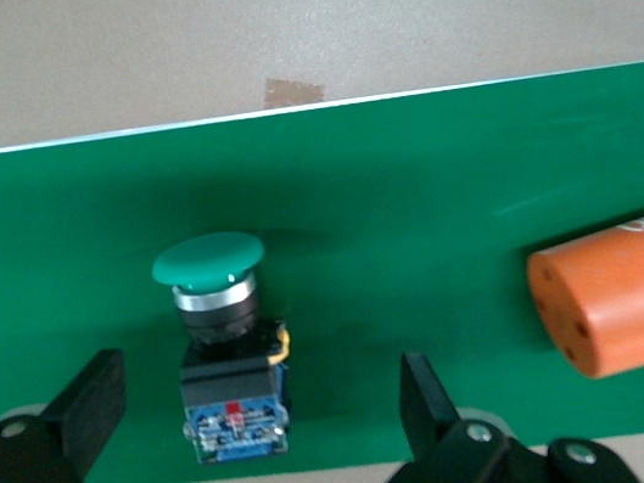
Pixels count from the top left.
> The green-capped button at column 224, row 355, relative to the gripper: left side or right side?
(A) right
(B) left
B
